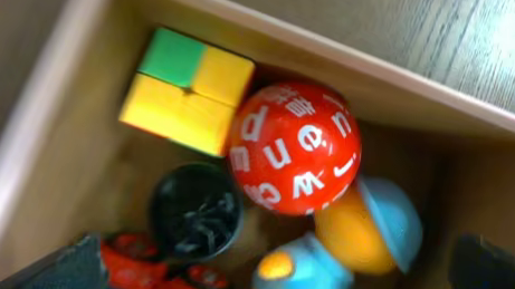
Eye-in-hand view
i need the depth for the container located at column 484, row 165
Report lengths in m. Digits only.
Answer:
0.17
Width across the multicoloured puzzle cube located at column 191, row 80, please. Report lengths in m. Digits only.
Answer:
0.05
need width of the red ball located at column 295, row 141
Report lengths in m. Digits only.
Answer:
0.06
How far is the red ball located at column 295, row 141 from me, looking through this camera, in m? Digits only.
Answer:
0.16
